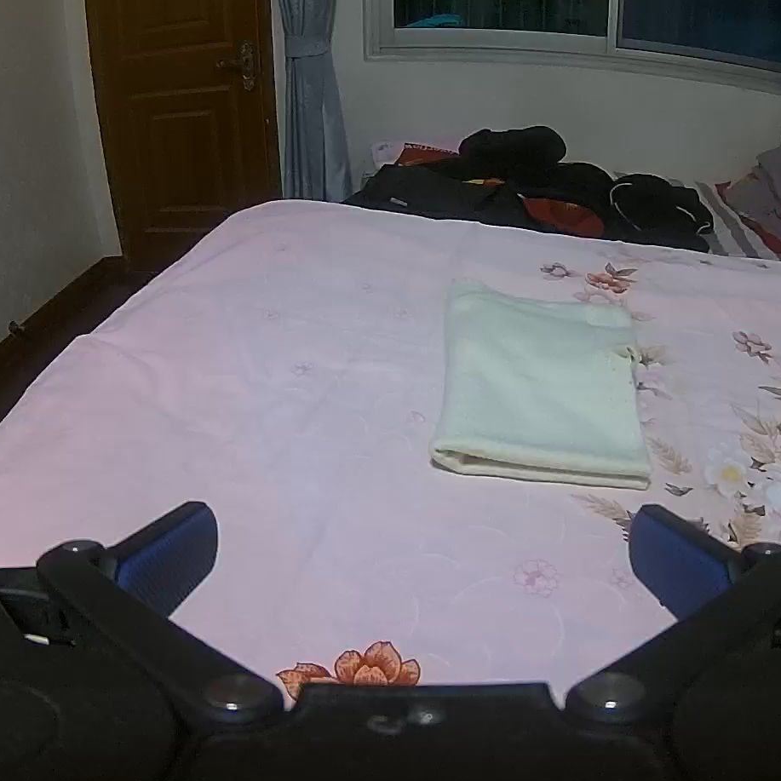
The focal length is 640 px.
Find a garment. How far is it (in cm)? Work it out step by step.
Position in the image: (537, 401)
Edges: (445, 374), (635, 396)
Size in pixels = √((635 - 445)² + (396 - 374)²) = 191 px
Actual size ≈ 18.1 cm
Depth = focal length × actual size / size in pixels = 640 × 18.1 / 191 = 60.6 cm
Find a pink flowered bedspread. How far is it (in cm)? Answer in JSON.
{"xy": [268, 382], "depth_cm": 60.6}
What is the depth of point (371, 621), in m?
0.39
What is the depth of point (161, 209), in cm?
251.8
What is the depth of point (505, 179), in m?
1.72
